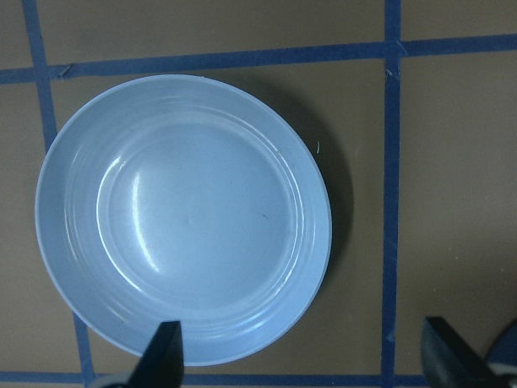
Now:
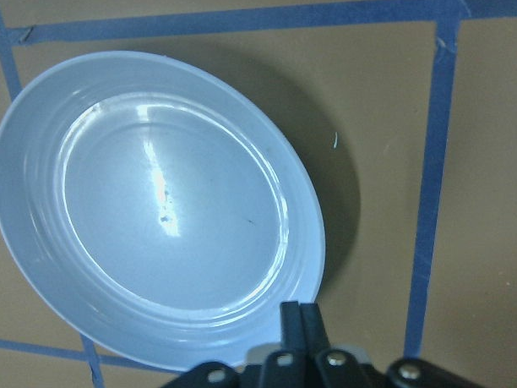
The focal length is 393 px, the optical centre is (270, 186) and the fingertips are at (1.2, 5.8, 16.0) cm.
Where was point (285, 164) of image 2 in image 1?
[293, 162]
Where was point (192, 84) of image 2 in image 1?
[219, 98]
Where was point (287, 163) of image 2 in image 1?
[296, 160]
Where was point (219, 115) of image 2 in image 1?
[240, 124]
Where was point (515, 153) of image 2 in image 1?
[448, 151]
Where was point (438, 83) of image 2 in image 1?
[390, 101]
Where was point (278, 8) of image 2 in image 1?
[273, 50]
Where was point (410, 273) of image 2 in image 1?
[382, 256]
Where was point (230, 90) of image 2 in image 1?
[252, 98]
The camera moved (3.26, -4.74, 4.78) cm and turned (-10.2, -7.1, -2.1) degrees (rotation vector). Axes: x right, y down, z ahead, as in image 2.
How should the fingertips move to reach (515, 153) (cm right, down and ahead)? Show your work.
Match in image 1: (448, 151)
Lens distortion: small
Without the rotation = (448, 151) rotated by (10.2, 7.1, 2.1) degrees = (520, 82)
Shift in y = 82 - 153 = -71 px
Pixels from centre = 82 - 186 = -104 px
Depth = (focal length * move down - pixels from centre * move ahead) / shift = (393 * (-4.74) - (-104) * 4.78) / (-71) = (-1862.82 - (-497.12)) / (-71) = -1365.7 / (-71) = 19.2 cm
Right of the camera = (x - centre x) * depth / focal length = (515 - 270) * 19.2 / 393 = 12.0 cm
Down from the camera = (y - centre y) * depth / focal length = (153 - 186) * 19.2 / 393 = -1.6 cm
Offset = (right, down, depth) - fingertips = (12.0, -1.6, 19.2) - (1.2, 5.8, 16.0) = (10.8, -7.4, 3.2) cm
Between the fingers? no
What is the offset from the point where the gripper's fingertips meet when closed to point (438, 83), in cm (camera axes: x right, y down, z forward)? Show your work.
Match in image 1: (390, 101)
Lens distortion: small
Without the rotation = (390, 101) rotated by (10.2, 7.1, 2.1) degrees = (459, 24)
Shift in y = 24 - 83 = -59 px
Pixels from centre = 24 - 186 = -162 px
Depth = (focal length * move down - pixels from centre * move ahead) / shift = (393 * (-4.74) - (-162) * 4.78) / (-59) = (-1862.82 - (-774.36)) / (-59) = -1088.46 / (-59) = 18.4 cm
Right of the camera = (x - centre x) * depth / focal length = (438 - 270) * 18.4 / 393 = 7.9 cm
Down from the camera = (y - centre y) * depth / focal length = (83 - 186) * 18.4 / 393 = -4.8 cm
Offset = (right, down, depth) - fingertips = (7.9, -4.8, 18.4) - (1.2, 5.8, 16.0) = (6.7, -10.6, 2.4) cm
Between the fingers? no
